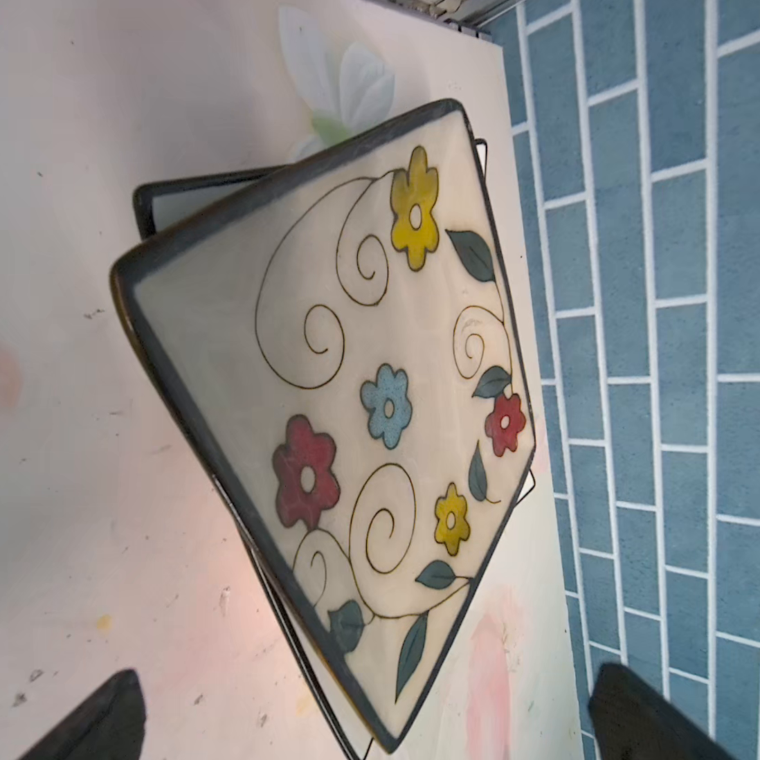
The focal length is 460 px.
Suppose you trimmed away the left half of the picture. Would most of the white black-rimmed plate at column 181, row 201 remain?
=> no
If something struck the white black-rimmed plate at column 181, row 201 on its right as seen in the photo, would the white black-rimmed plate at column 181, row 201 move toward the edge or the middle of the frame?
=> the edge
